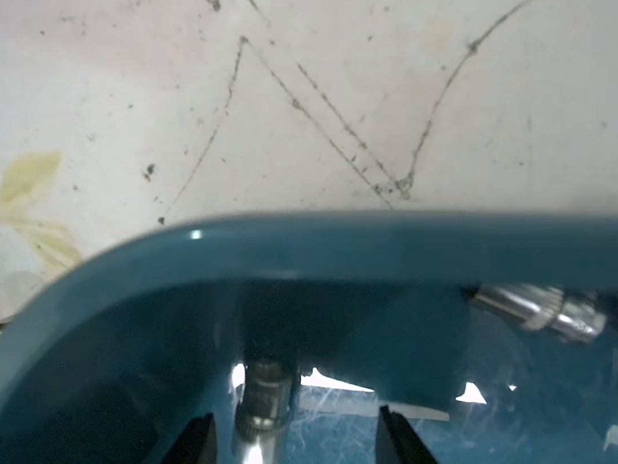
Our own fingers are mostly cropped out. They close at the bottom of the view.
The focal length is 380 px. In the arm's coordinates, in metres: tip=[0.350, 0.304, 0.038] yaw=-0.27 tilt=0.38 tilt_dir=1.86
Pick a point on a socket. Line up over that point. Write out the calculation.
Socket: at (262, 418)
Where the gripper would land: (305, 396)
Offset right in the picture ≈ -0.012 m
Offset up in the picture ≈ -0.006 m
Picture right, in the arm's axes = (cos(yaw), sin(yaw)) = (cos(-0.27), sin(-0.27)) = (0.964, -0.267)
Picture up, in the arm's axes = (-sin(yaw), cos(yaw)) = (0.267, 0.964)
Move = offset right × picture right + offset up × picture up = -0.012 × (0.964, -0.267) + (-0.006) × (0.267, 0.964) = (-0.013, -0.003) m
New position = tip + move = (0.350, 0.304) + (-0.013, -0.003) = (0.337, 0.301) m
Length of the move = √((-0.013)² + (-0.003)²) = 0.013 m
Already lined up (within 0.02 m)? 0.013 < 0.02, so yes
